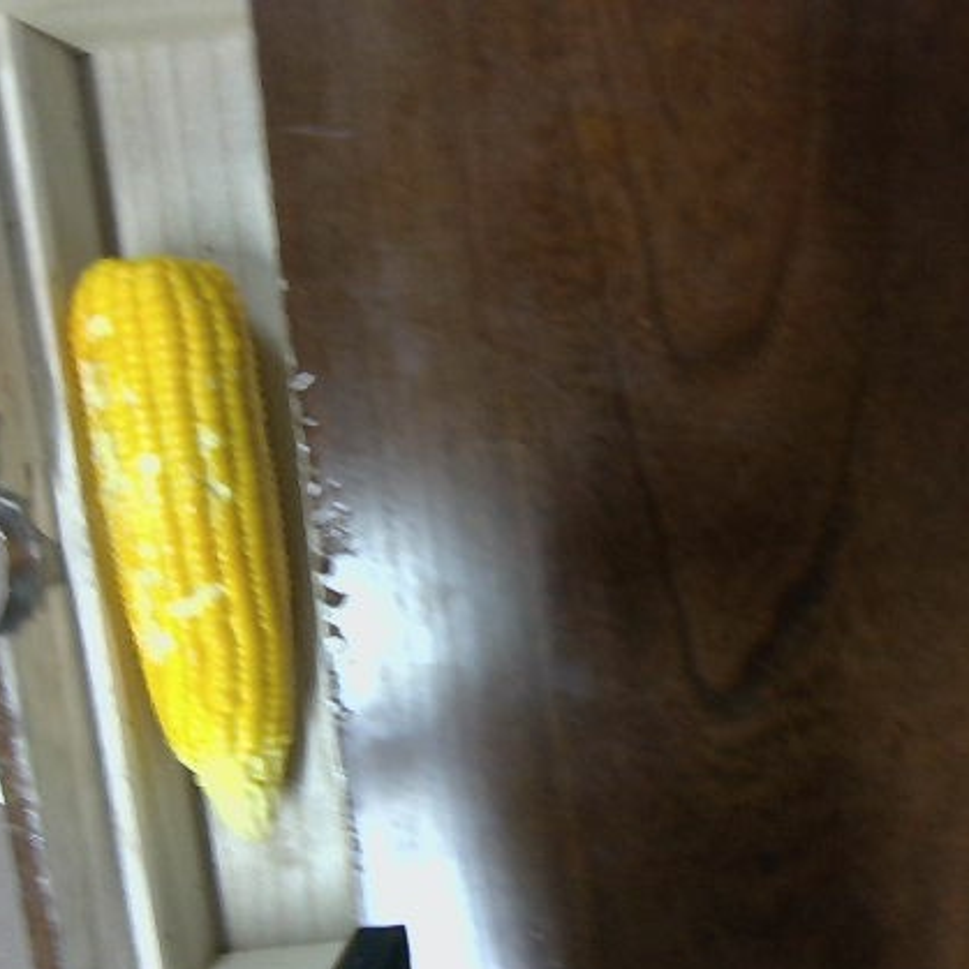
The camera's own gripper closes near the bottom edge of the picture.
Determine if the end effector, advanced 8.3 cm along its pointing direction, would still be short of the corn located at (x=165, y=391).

yes

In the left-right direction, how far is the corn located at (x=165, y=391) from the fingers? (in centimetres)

left 14.9 cm

